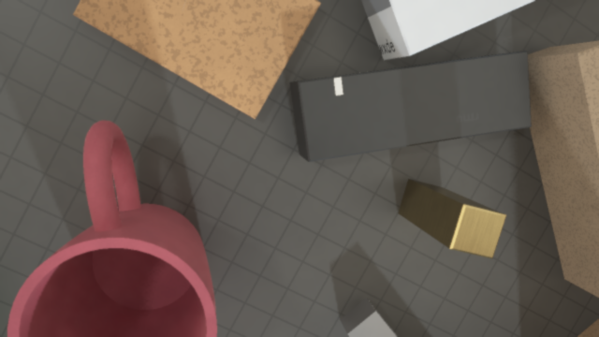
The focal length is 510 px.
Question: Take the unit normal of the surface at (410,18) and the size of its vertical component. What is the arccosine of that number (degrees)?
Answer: 0°

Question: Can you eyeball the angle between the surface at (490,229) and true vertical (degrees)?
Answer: 90°

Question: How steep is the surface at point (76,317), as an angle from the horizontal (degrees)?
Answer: 85°

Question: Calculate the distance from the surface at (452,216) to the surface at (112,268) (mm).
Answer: 169 millimetres

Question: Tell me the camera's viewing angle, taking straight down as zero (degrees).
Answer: 13°

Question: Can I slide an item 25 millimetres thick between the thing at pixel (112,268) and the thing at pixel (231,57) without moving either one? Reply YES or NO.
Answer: YES

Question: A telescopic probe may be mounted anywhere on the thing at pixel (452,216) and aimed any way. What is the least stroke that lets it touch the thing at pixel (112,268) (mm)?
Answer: 101 millimetres

